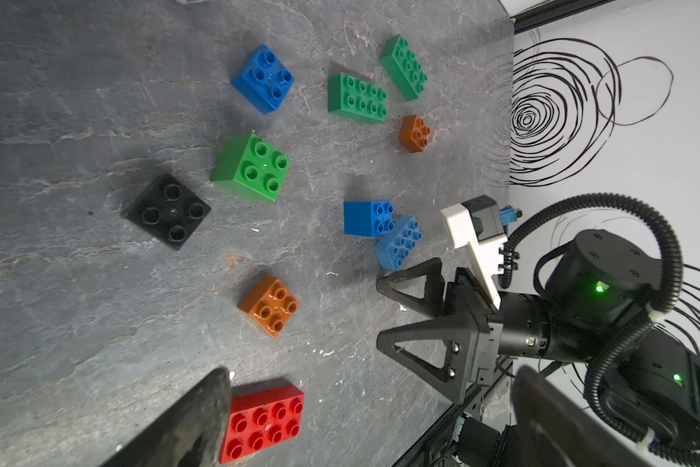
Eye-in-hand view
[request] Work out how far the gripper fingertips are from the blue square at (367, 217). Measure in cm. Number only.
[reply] 19.0
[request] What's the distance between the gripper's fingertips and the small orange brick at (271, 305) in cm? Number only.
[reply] 14.9
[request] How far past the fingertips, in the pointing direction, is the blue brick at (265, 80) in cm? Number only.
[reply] 16.9
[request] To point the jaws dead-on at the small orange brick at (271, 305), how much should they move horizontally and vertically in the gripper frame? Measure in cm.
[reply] left: 7.4 and down: 7.1
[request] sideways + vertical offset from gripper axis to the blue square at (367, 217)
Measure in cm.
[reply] left: 0.1 and down: 4.2
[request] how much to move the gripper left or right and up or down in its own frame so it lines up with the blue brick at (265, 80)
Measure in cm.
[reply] left: 7.5 and up: 7.2
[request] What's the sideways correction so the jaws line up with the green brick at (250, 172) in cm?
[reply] left: 7.6
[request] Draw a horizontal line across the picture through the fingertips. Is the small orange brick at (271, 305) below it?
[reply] no
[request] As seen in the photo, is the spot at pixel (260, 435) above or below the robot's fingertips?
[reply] below
